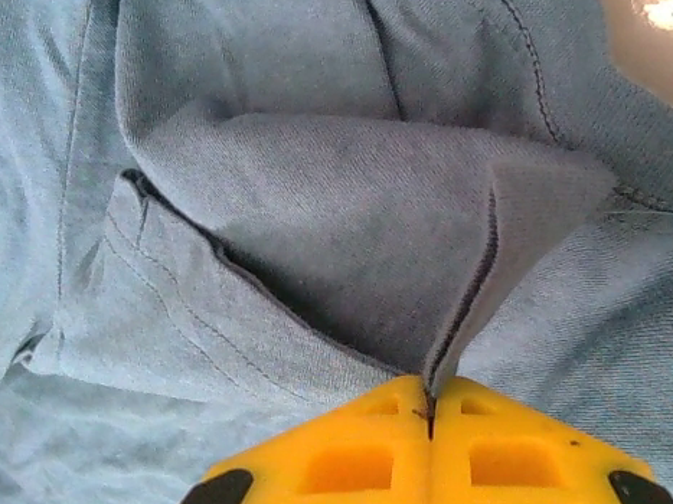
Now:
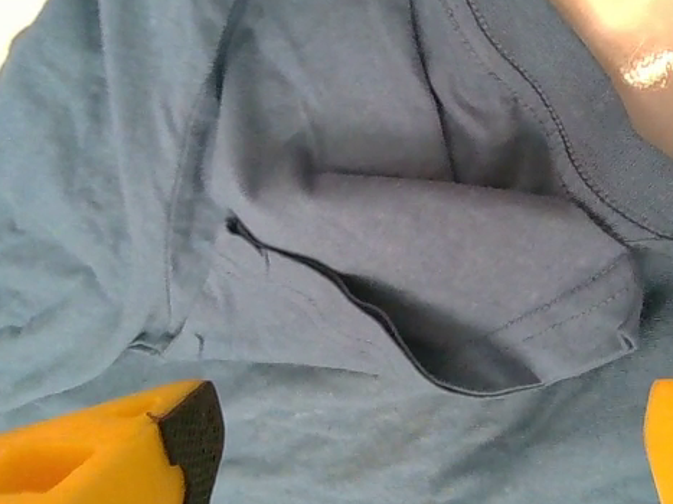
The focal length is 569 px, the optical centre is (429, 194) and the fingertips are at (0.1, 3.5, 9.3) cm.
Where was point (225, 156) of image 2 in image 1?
[121, 97]
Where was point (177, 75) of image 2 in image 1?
out of view
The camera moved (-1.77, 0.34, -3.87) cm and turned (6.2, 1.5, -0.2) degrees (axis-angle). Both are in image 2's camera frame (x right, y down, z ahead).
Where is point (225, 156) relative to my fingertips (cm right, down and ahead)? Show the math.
In image 1: (121, 97)
Lens distortion: small
Without the rotation = (121, 97) rotated by (-6.2, -1.5, 0.2) degrees = (106, 157)
Shift in x = 106 - 225 = -119 px
Pixels from centre = 106 - 429 = -323 px
Depth = (focal length * move right - pixels from centre * move ahead) / shift = (569 * (-1.77) - (-323) * (-3.87)) / (-119) = (-1007.13 - 1250.01) / (-119) = -2257.14 / (-119) = 19.0 cm
Right of the camera = (x - centre x) * depth / focal length = (225 - 429) * 19.0 / 569 = -6.8 cm
Down from the camera = (y - centre y) * depth / focal length = (156 - 194) * 19.0 / 569 = -1.3 cm
From the fingertips = (right, down, depth) - fingertips = (-6.8, -1.3, 19.0) - (0.1, 3.5, 9.3) = (-6.9, -4.8, 9.7) cm
Between the fingers? no
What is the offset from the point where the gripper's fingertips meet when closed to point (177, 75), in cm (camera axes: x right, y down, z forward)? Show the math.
In image 1: out of view, so can't triangulate
Depth by eye ≈ 19.4 cm
Right of the camera = (x - centre x) * depth / focal length = (177 - 429) * 19.4 / 569 = -8.6 cm
Down from the camera = (y - centre y) * depth / focal length = (75 - 194) * 19.4 / 569 = -4.1 cm
From the fingertips = (right, down, depth) - fingertips = (-8.6, -4.1, 19.4) - (0.1, 3.5, 9.3) = (-8.7, -7.6, 10.1) cm
Between the fingers? no
